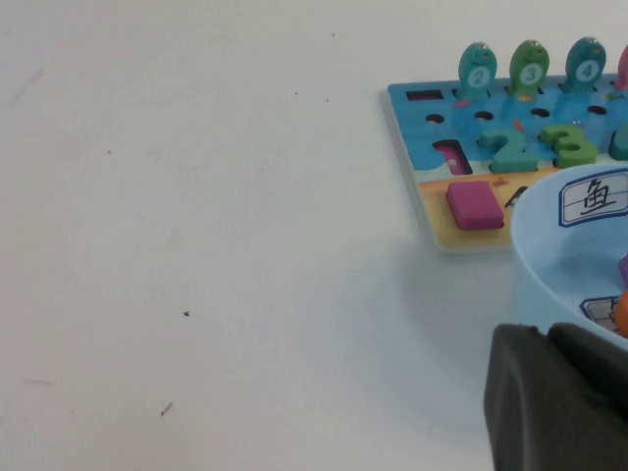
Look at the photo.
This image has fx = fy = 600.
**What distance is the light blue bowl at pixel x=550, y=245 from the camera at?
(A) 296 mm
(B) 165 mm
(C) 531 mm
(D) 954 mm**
(A) 296 mm

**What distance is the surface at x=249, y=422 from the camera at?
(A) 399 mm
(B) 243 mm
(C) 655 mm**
(B) 243 mm

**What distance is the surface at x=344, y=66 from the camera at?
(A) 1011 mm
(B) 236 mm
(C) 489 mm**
(C) 489 mm

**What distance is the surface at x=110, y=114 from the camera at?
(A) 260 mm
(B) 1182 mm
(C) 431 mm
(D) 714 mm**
(C) 431 mm

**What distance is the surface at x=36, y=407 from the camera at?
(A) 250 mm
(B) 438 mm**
(A) 250 mm

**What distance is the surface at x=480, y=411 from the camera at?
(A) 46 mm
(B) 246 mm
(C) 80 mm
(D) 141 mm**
(B) 246 mm

